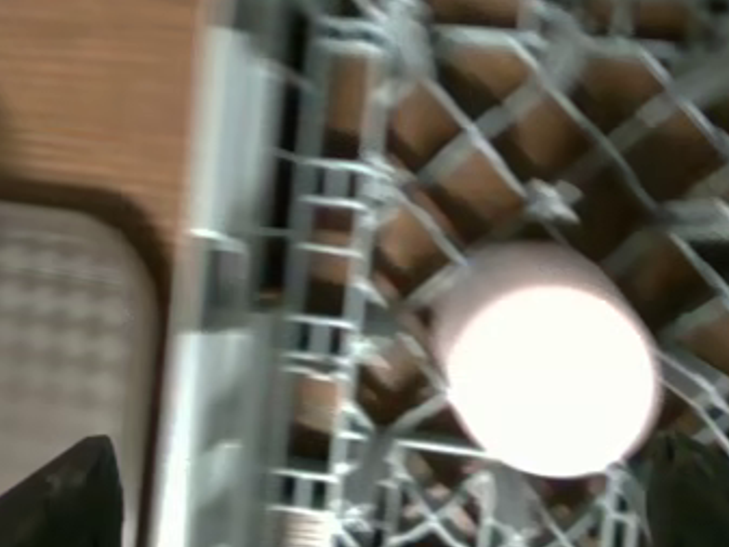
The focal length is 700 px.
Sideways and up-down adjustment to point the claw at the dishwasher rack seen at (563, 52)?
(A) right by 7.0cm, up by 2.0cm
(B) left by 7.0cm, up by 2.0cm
A
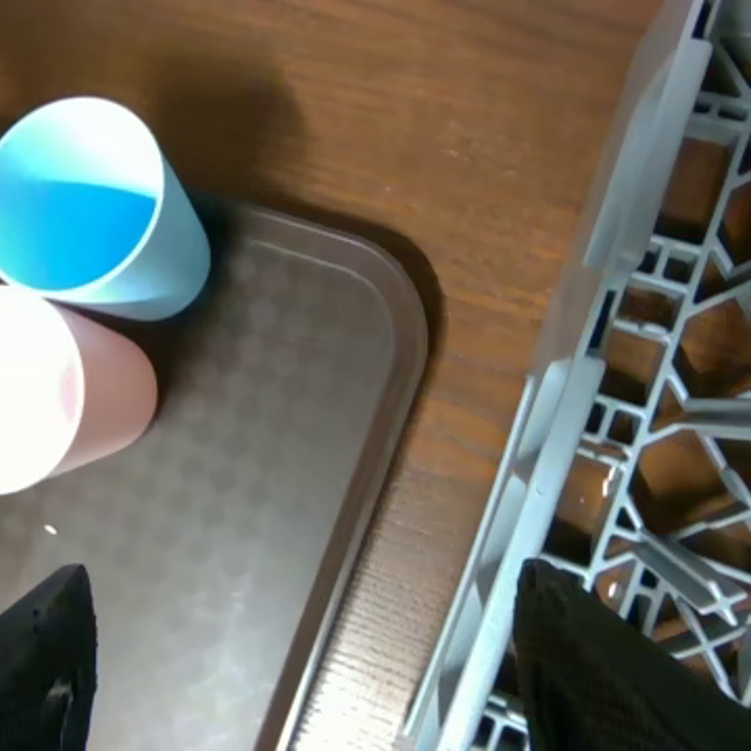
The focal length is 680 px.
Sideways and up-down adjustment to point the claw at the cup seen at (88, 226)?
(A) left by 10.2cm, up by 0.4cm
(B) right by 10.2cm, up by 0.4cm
A
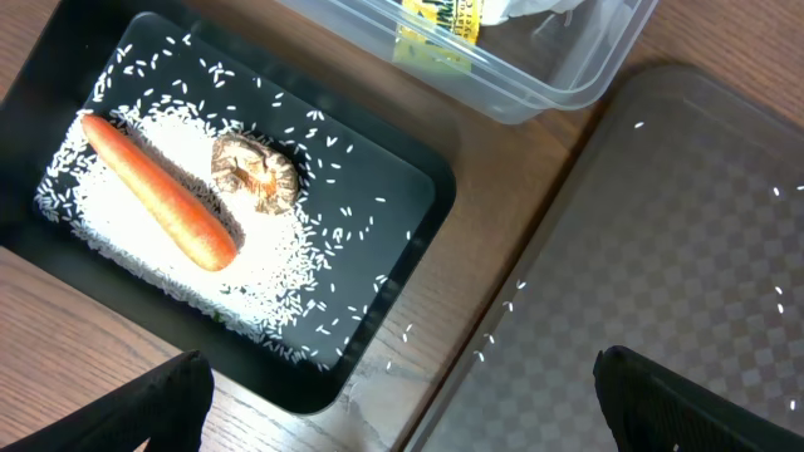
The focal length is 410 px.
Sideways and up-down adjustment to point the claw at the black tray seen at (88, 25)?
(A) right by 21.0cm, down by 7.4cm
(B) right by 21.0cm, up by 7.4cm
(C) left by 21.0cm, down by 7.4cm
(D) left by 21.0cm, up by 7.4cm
D
